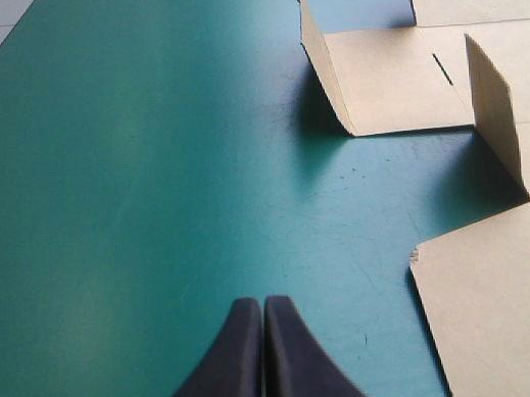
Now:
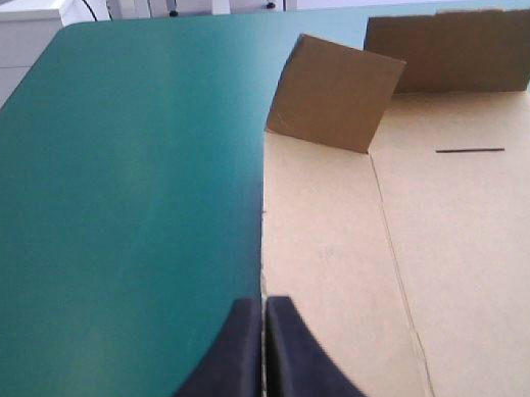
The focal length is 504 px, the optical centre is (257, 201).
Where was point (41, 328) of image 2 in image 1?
[30, 288]
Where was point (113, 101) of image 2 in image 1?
[101, 58]
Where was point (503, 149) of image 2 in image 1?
hidden
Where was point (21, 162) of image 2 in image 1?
[7, 121]
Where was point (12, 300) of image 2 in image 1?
[0, 261]
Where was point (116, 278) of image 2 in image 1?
[106, 239]
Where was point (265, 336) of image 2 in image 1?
on the gripper
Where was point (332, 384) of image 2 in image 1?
on the gripper
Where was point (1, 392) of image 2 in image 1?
out of view
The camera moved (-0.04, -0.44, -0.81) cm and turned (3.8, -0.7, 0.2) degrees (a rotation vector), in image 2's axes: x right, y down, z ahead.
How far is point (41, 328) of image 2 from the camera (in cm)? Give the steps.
In image 1: (30, 288)
Lens distortion: small
Without the rotation = (30, 288) rotated by (-3.8, 0.7, -0.2) degrees = (35, 323)
Parallax in x = 35 - 41 = -6 px, too small to triangulate
Depth by eye: about 33.9 cm
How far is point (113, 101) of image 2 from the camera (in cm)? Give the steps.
In image 1: (101, 58)
Lens distortion: small
Without the rotation = (101, 58) rotated by (-3.8, 0.7, -0.2) degrees = (110, 94)
Parallax in y = 94 - 101 = -7 px, too small to triangulate
Depth by eye: about 56.4 cm
